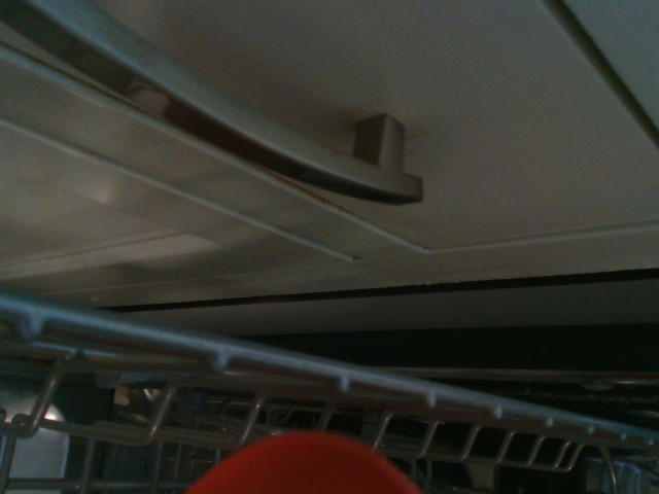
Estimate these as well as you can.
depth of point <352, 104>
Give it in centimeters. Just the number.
17.4
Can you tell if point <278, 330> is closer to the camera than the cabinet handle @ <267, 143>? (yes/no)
No.
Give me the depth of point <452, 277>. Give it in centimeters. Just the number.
34.8
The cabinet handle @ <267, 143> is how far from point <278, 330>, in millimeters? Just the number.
371
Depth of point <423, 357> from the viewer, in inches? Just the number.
15.8
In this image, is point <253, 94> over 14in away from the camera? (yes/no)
No.
